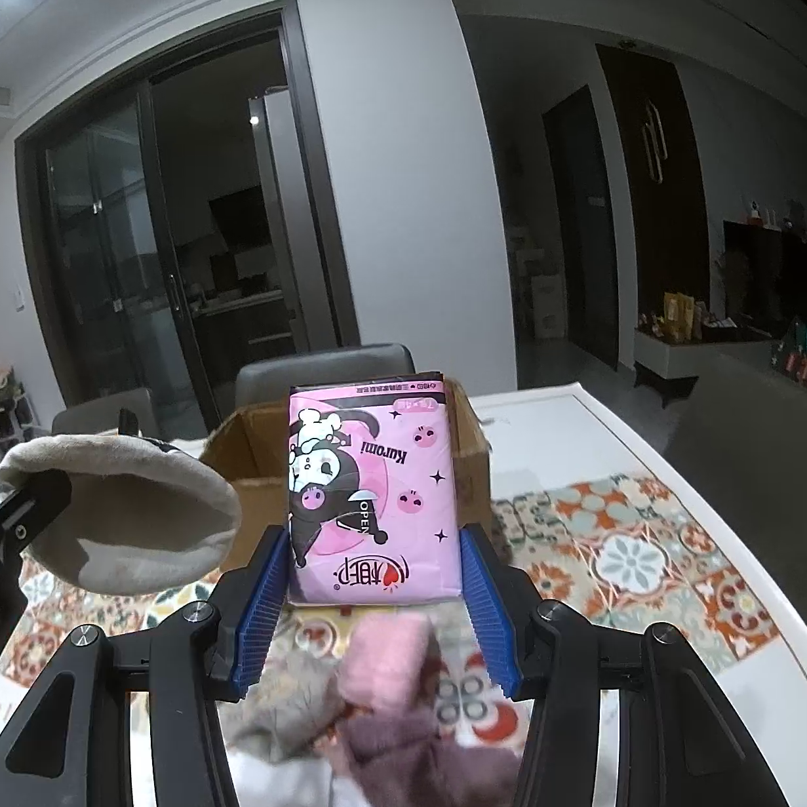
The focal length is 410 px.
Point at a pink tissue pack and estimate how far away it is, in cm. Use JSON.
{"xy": [372, 467], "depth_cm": 11.9}
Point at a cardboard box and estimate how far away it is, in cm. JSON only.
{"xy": [248, 450], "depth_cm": 41.8}
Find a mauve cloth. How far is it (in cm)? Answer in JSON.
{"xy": [393, 754], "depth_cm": 17.7}
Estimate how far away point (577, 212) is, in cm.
258.8
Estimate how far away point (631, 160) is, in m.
1.628
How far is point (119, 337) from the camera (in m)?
1.624
